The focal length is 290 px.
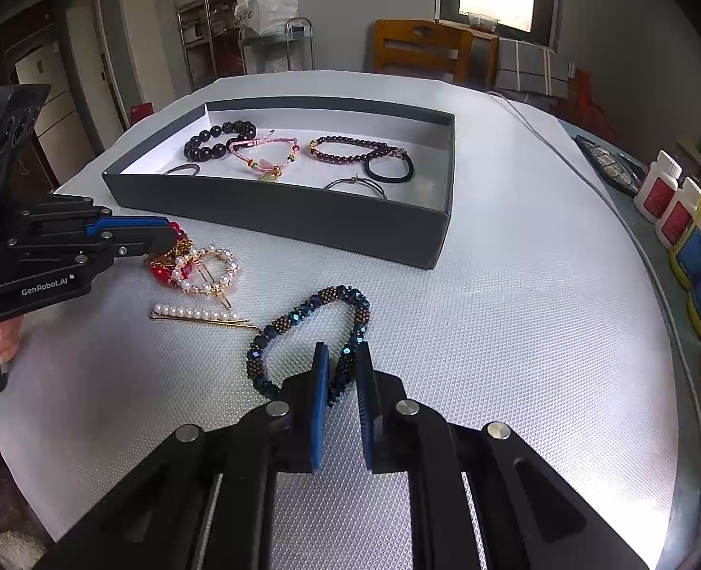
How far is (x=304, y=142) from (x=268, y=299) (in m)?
0.19

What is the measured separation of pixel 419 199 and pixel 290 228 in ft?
0.32

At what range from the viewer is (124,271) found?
164mm

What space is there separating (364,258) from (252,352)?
82 mm

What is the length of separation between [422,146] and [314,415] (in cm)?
26.4

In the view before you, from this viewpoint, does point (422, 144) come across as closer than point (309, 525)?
No

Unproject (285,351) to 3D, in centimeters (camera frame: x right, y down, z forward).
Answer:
(-3.1, 3.1, 13.3)

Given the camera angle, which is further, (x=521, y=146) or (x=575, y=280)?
(x=521, y=146)

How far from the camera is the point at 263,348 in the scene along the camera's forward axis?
13.1cm

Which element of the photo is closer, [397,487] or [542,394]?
[397,487]

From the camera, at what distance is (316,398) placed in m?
0.08

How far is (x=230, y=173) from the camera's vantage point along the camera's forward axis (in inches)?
9.06

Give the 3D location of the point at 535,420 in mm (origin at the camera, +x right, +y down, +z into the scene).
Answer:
(89, 64, 108)

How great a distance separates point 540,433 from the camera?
0.10 m

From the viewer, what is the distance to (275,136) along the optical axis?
277mm

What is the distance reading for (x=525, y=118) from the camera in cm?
36.9

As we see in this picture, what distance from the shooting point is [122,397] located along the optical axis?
0.11 m

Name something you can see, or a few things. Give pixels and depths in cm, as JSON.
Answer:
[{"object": "table", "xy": [509, 303], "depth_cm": 15.0}]
